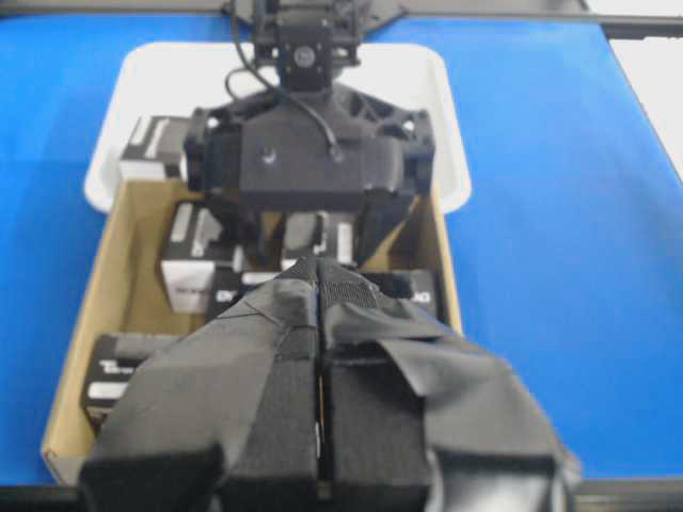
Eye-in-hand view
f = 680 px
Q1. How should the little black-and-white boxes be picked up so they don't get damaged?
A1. Grip each one gently by its opposite sides so that it doesn't get crushed.

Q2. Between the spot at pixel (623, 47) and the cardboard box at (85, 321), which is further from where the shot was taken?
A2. The spot at pixel (623, 47), by depth.

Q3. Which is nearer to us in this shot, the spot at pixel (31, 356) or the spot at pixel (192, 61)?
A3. Going with the spot at pixel (31, 356).

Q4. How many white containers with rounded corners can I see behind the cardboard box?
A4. There is one white container with rounded corners.

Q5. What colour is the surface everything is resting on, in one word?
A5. Blue

